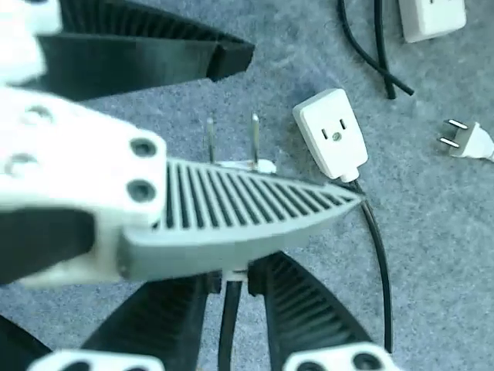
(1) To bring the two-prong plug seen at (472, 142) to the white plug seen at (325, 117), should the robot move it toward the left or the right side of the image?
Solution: Left.
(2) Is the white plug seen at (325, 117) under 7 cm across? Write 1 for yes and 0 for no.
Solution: 1
